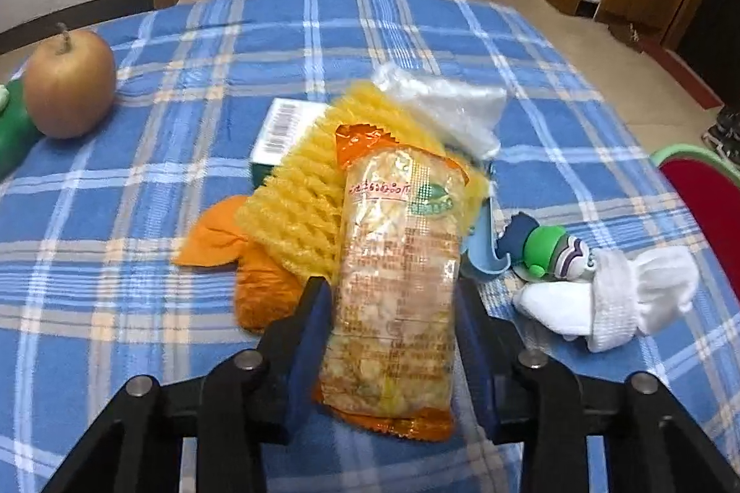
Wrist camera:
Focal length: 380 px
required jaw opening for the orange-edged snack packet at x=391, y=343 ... 3.5 cm
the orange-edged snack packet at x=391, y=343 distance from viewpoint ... 10.8 cm
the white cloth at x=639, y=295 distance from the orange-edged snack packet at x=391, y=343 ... 10.3 cm
